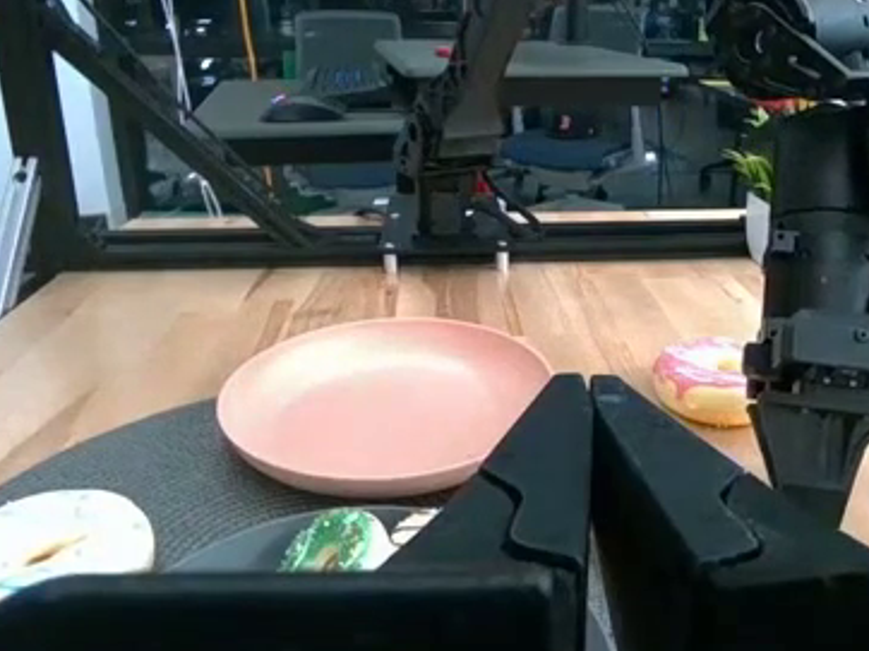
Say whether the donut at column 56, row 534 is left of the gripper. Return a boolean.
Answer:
true
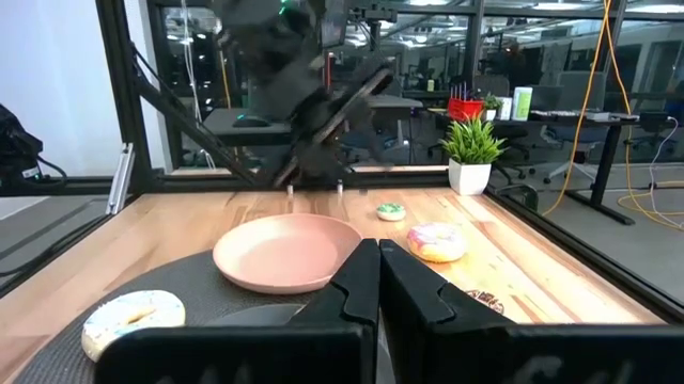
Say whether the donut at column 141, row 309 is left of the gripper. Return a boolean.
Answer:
true
